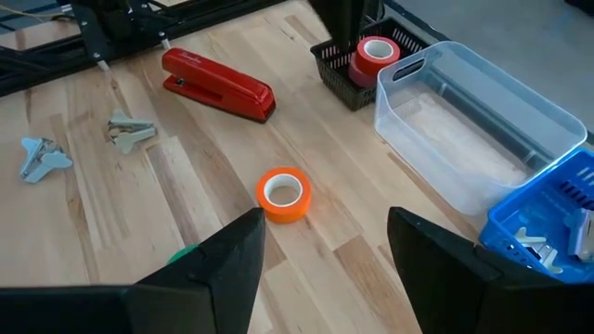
Is the red tape roll at column 373, row 54 higher or lower than the gripper's aim point in the wrist camera, and by what distance (centimetres)? 5.7 cm up.
is the red tape roll at column 373, row 54 left of the jaws
Return a boolean. False
How far does the arm still need to advance before the fingertips are even with the red tape roll at column 373, row 54 (centimetres)? Roughly 38.5 cm.
